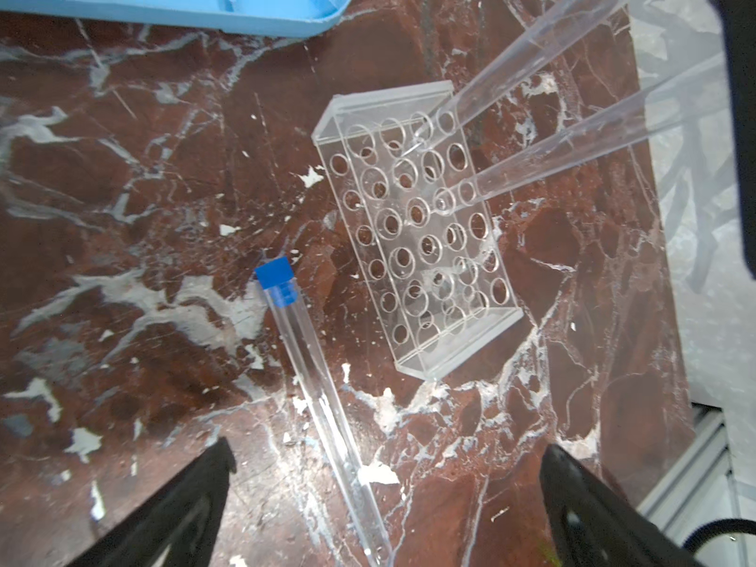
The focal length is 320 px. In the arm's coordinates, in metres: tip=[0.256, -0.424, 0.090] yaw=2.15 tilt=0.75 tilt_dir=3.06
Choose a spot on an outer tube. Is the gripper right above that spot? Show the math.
Outer tube: pixel (276, 274)
Going straight down, the gripper lands at: (303, 403)
Gap right in the picture ~ -0.017 m
Gap up in the picture ~ 0.059 m
Picture right, in the arm's axes = (cos(yaw), sin(yaw)) = (cos(2.15), sin(2.15)) = (-0.547, 0.837)
Picture up, in the arm's axes = (-sin(yaw), cos(yaw)) = (-0.837, -0.547)
Move = gap right * picture right + gap up * picture up = -0.017 * (-0.547, 0.837) + 0.059 * (-0.837, -0.547) = (-0.040, -0.047) m
Goal = tip + move = (0.256, -0.424) + (-0.040, -0.047) = (0.216, -0.471) m
Distance to move = sqrt((-0.040)**2 + (-0.047)**2) = 0.062 m
Lined up (within 0.02 m)? 0.062 >= 0.02, so no
